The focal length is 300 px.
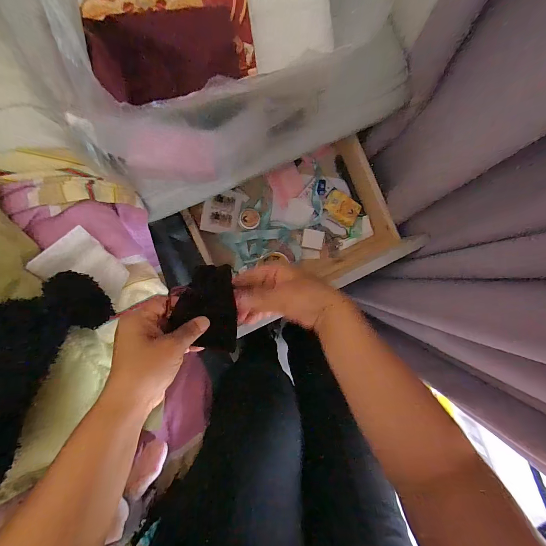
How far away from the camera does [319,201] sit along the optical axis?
1.836ft

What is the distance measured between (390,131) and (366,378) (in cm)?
38.2

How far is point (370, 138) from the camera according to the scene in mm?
506

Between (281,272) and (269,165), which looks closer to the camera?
(281,272)

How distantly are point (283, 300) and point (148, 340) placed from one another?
158mm

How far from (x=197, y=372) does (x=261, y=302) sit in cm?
13.4

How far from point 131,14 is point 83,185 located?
171mm

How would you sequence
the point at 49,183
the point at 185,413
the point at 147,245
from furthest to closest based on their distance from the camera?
the point at 147,245 → the point at 185,413 → the point at 49,183

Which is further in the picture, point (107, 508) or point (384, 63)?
point (384, 63)

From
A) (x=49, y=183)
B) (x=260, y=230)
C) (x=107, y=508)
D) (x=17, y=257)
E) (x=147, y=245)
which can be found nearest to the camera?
(x=107, y=508)

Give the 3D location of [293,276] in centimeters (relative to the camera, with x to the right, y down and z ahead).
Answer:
(2.5, 0.4, 35.6)

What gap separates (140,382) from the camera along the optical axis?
0.27 metres

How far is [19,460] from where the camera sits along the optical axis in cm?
25.7

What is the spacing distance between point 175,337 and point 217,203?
0.925 feet

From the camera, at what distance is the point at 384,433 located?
0.993ft

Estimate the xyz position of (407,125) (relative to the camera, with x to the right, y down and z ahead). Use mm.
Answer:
(202, -221, 442)

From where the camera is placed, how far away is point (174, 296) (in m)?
0.29

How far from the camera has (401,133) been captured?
1.495 feet

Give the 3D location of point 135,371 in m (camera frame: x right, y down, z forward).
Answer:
(-0.123, 0.088, 0.264)

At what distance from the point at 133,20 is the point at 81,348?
0.32 meters

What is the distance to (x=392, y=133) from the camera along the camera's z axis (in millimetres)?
471

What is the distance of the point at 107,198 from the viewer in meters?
0.35
